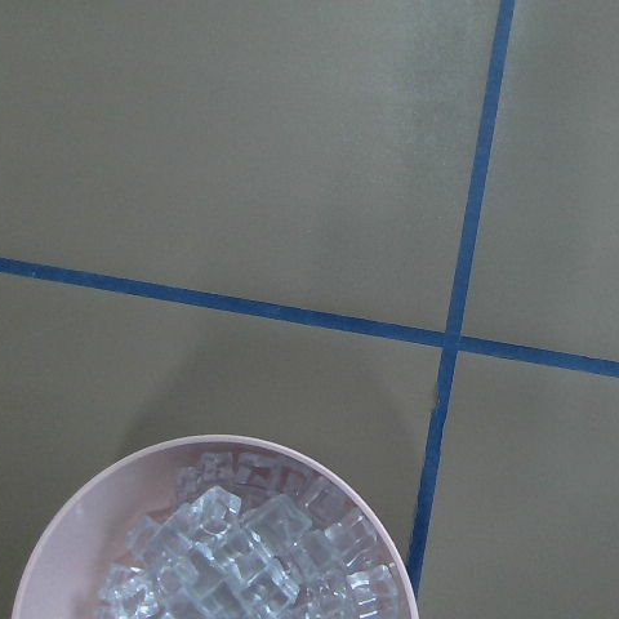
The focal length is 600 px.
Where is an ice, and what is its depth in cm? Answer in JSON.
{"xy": [276, 522], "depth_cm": 32.9}
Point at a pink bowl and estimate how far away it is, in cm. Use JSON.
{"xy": [65, 573], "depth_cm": 31.8}
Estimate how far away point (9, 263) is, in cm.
41.3
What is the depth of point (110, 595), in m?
0.329
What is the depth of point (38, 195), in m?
0.418
